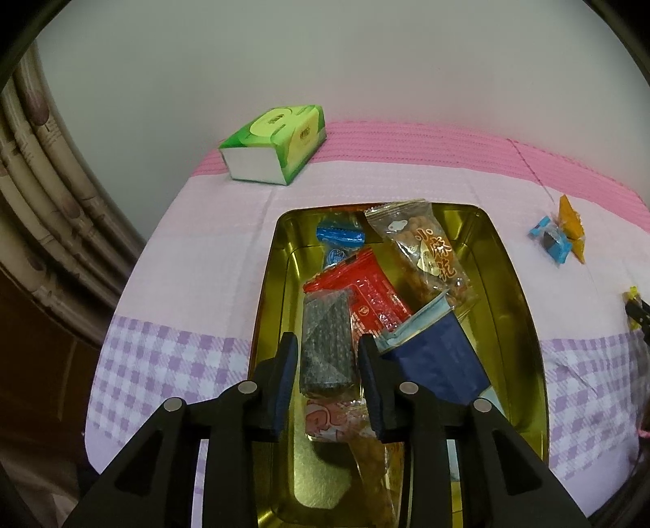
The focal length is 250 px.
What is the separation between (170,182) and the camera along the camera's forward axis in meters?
0.56

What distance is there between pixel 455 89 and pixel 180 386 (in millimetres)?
560

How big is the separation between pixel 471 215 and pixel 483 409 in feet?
0.56

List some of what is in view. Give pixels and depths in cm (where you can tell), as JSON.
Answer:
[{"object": "dark seaweed bar", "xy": [327, 345], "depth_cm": 12.5}, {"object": "candy", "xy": [551, 239]}, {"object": "curtain", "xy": [37, 203]}, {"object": "gold tin", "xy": [524, 325], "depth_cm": 12.9}, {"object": "packet", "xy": [571, 223]}, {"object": "green tissue pack", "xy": [276, 144], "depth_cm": 25.8}]

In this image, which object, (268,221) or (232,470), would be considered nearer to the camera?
(232,470)

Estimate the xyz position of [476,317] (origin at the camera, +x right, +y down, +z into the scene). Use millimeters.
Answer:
(125, 36, 179)

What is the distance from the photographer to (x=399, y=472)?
10.4cm

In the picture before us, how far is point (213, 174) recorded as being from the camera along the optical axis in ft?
1.15

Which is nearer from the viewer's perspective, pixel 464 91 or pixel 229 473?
pixel 229 473

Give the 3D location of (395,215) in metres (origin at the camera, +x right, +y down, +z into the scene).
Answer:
(0.051, -0.043, 0.177)

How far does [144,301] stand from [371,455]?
0.27 metres

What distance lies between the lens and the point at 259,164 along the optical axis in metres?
0.29

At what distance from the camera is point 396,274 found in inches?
7.64

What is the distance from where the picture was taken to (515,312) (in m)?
0.14

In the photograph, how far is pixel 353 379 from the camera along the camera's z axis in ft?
0.37

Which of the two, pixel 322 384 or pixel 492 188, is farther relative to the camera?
pixel 492 188

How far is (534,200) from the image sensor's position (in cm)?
24.9

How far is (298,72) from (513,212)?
1.305 ft
